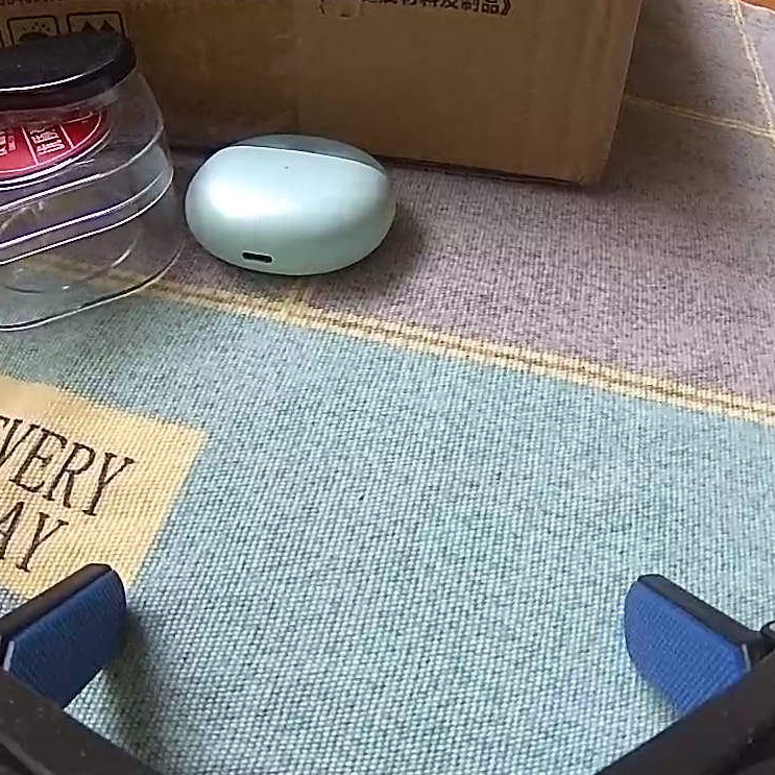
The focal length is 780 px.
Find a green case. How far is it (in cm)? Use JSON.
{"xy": [290, 204], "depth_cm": 20.3}
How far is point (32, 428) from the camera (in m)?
0.18
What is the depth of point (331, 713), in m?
0.14
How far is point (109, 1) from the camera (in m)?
0.21
